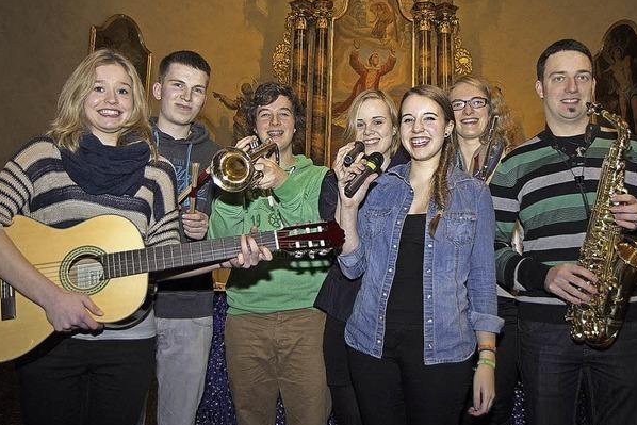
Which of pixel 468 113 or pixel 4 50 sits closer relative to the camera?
pixel 468 113

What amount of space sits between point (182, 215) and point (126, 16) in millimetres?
6991

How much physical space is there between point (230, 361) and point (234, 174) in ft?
3.28

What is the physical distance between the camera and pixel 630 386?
237 centimetres

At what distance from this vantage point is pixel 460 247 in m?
2.34

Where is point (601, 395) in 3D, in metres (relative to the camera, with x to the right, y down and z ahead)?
(1.24, 0.80, 2.43)

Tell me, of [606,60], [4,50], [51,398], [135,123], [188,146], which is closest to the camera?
[51,398]

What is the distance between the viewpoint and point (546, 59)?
280 cm

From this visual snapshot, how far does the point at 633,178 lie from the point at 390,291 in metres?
1.34

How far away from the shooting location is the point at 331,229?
93.7 inches

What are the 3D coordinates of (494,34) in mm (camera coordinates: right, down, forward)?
(3256, -3285, 10155)

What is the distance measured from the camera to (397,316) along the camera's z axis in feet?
7.56

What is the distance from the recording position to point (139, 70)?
8748 mm

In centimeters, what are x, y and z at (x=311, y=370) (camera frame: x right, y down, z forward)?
(-4, 81, 283)

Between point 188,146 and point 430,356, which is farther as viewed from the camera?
point 188,146

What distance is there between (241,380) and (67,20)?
7.07 meters

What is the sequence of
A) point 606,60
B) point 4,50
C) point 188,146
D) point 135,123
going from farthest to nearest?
point 606,60 → point 4,50 → point 188,146 → point 135,123

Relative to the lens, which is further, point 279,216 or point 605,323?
point 279,216

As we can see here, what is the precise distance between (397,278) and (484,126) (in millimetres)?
1636

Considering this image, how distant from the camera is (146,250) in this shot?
2.36 m

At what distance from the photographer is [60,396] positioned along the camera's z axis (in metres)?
2.16

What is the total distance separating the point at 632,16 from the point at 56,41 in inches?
353

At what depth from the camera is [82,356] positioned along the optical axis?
2215 millimetres
